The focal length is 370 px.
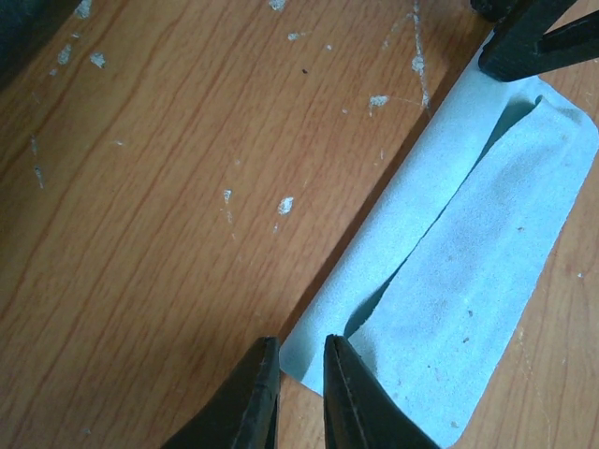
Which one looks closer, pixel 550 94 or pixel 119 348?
pixel 119 348

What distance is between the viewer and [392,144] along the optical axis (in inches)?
4.86

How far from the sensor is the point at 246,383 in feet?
0.223

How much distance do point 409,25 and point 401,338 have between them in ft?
0.352

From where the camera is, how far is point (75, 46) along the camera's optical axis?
0.108 metres

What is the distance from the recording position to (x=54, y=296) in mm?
101

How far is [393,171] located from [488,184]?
0.110 ft

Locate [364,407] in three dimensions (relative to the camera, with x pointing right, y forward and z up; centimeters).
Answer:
(1.1, 6.1, -3.1)

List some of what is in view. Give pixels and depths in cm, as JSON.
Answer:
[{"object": "cloth", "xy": [468, 253], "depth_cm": 12.1}]

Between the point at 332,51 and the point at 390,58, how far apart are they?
21 millimetres

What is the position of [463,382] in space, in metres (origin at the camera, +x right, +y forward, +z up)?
(0.055, 0.120, -0.052)

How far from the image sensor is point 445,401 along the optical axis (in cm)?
11.8

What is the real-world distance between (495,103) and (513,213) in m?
0.040

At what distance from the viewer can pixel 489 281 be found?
0.407ft

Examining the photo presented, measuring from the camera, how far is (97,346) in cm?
10.1

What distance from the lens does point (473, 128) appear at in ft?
0.410

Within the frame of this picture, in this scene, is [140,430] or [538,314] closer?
[140,430]
